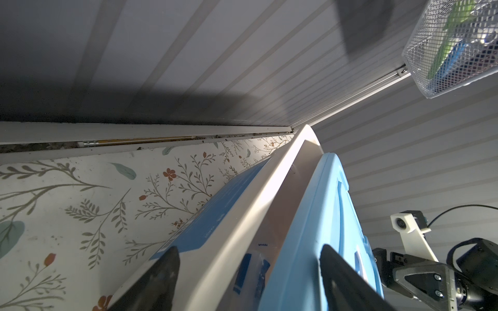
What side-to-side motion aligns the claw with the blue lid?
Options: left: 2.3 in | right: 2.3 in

right: 2.3 in

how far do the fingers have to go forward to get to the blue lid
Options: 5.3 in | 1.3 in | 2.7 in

1.3 in

